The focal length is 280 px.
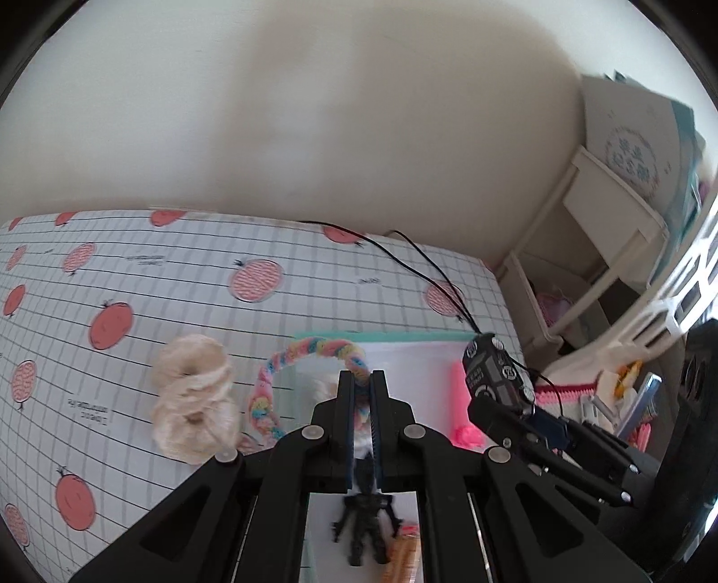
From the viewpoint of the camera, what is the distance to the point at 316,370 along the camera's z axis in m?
0.249

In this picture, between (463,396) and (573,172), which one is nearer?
(463,396)

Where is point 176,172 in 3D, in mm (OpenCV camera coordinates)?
(-317, -239, 362)

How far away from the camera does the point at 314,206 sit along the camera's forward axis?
1.481ft

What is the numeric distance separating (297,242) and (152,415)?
0.935 feet

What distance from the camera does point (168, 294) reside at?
27.5cm

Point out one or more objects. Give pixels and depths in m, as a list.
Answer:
- pomegranate-print cloth (134, 278): 0.271 m

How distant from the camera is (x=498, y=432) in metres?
0.124

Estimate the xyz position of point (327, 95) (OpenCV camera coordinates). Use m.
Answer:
(-0.042, -0.298, 0.299)

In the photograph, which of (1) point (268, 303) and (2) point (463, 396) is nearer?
(2) point (463, 396)

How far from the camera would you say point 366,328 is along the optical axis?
0.318m

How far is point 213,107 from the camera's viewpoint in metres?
0.288

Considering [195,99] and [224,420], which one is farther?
[195,99]

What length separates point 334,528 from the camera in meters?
0.171

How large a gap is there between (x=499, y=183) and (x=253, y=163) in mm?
418

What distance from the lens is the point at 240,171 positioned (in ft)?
1.262

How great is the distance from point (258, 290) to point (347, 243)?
152 millimetres

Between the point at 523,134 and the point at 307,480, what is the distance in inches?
20.03
